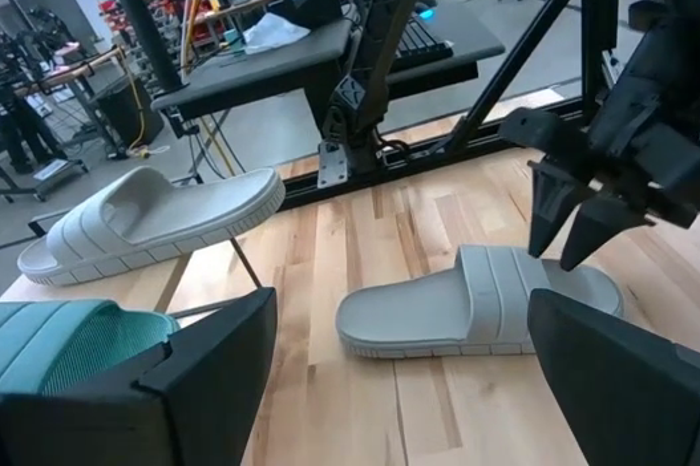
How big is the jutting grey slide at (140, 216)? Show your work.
Real span ≈ 25.2 cm
Edges: (21, 253), (278, 175)
Span in pixels = √((278 - 21)² + (253 - 175)²) = 269 px
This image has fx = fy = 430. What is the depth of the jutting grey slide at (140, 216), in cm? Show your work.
Depth = focal length × real span / span in pixels = 430 × 25.2 / 269 = 40.3 cm
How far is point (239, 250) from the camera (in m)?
0.518
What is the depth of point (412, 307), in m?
0.420
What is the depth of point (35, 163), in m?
3.784
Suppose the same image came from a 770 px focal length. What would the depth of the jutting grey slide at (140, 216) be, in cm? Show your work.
Depth = focal length × real span / span in pixels = 770 × 25.2 / 269 = 72.1 cm
